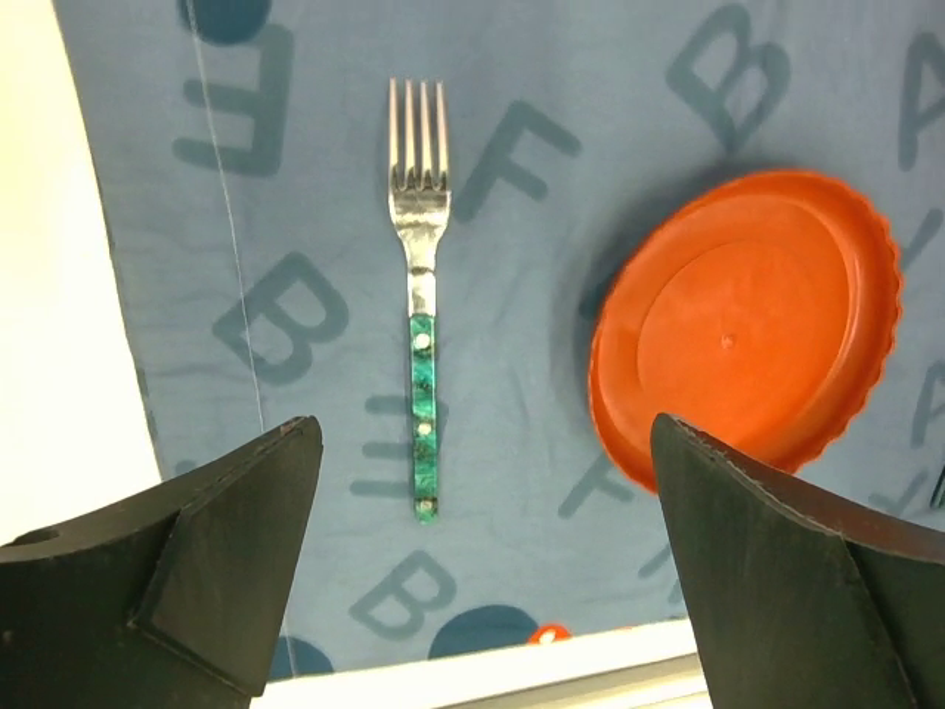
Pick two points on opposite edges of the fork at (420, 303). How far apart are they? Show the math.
True size ~ 21.2 cm
Edge pixels: (420, 84), (420, 522)
Size in pixels = 522 - 84 = 438 px
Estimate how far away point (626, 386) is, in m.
0.293
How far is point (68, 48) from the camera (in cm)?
21.3
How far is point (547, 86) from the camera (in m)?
0.245
